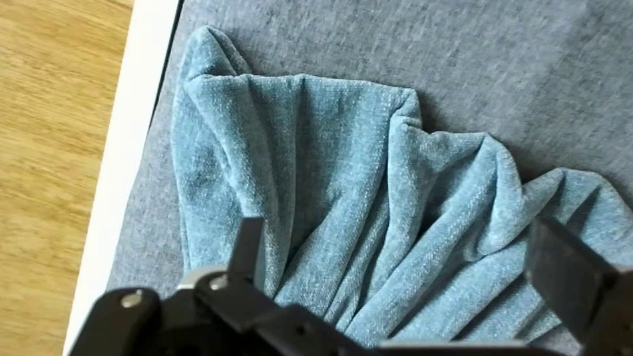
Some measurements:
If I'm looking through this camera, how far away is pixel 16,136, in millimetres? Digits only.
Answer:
887
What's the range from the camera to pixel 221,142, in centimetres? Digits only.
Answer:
38.9
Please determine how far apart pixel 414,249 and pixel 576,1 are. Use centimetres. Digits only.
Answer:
25.1
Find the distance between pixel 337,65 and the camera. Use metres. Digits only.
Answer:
0.419
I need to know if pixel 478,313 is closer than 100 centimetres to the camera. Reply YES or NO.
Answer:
YES.
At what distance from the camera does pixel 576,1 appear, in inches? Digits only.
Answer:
15.3
